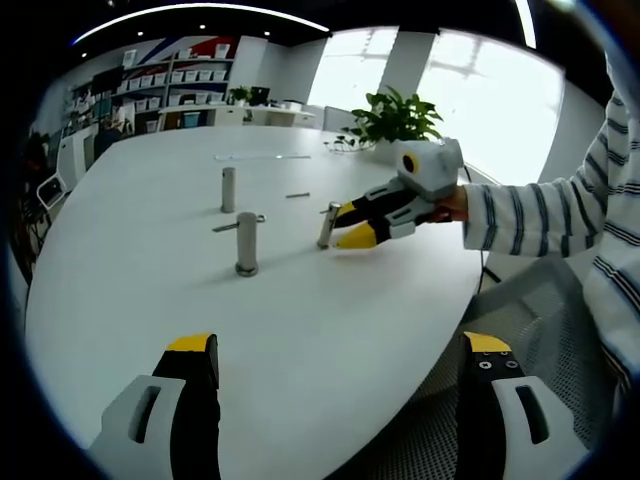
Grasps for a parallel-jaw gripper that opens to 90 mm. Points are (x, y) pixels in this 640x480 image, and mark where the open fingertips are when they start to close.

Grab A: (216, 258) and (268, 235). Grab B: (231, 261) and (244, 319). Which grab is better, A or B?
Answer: A

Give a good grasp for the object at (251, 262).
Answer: [[222, 265], [264, 226]]

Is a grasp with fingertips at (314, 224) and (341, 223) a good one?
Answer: Yes

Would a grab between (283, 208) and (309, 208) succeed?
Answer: No

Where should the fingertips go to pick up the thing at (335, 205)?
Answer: [[320, 218], [338, 233]]

